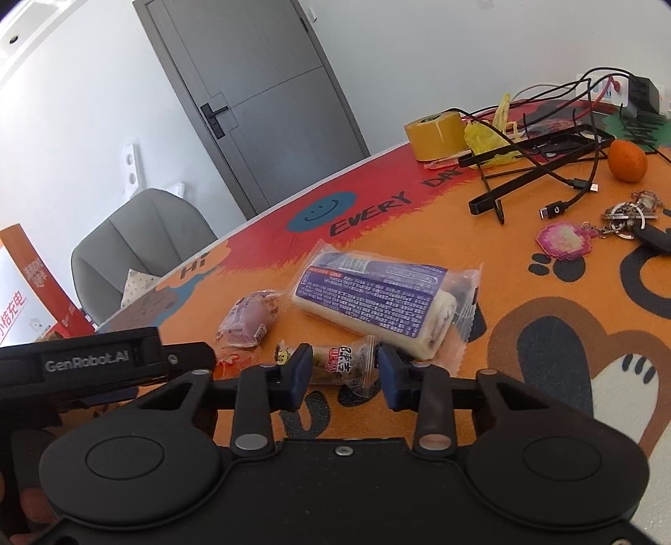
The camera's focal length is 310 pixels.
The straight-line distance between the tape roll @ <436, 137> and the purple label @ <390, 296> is 11.2 inches.
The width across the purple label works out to 1.4 inches.
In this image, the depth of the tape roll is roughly 14.2 inches.
